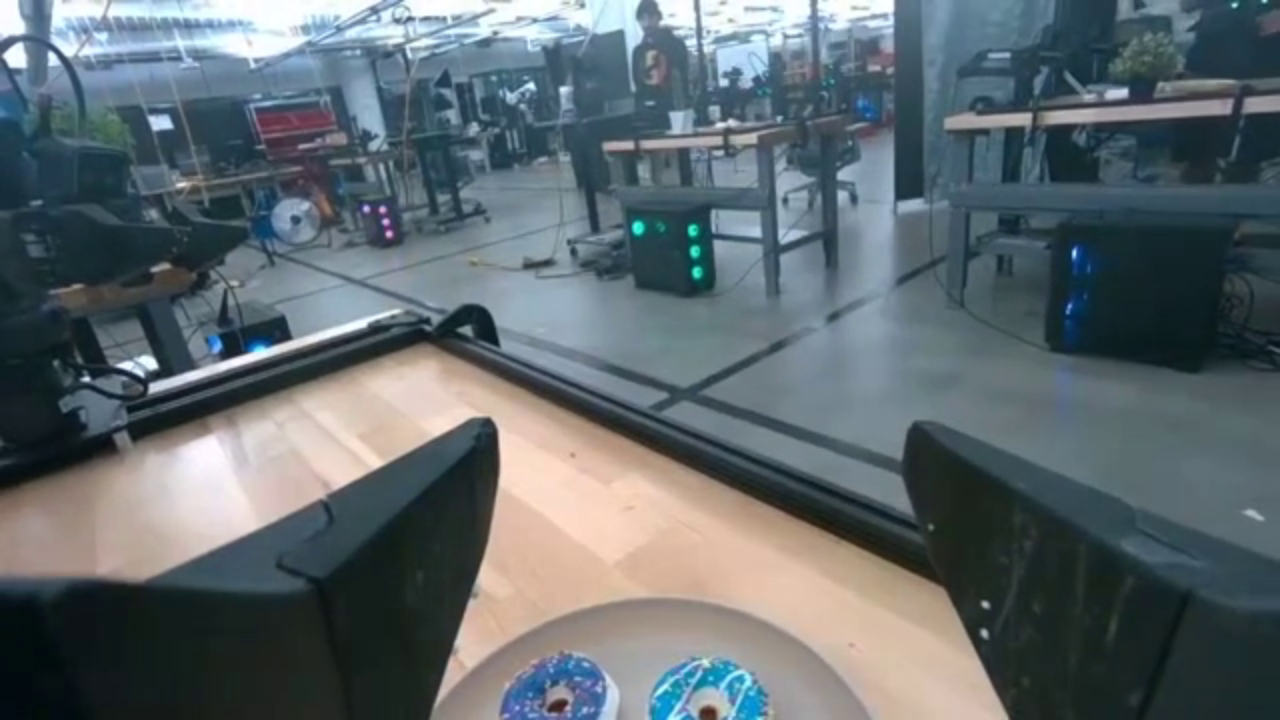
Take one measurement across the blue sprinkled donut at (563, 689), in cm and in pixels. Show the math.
Real span ≈ 4.6 cm
Edges: (509, 686), (615, 686)
Span in pixels = 615 - 509 = 106 px
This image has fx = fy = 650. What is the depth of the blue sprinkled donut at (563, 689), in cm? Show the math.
Distance = focal length · real span / span in pixels = 650 · 4.6 / 106 = 28.2 cm
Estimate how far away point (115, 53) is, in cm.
419.3
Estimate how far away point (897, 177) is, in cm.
473.8
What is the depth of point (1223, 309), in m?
2.13
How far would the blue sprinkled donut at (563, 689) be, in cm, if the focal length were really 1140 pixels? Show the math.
Distance = focal length · real span / span in pixels = 1140 · 4.6 / 106 = 49.5 cm
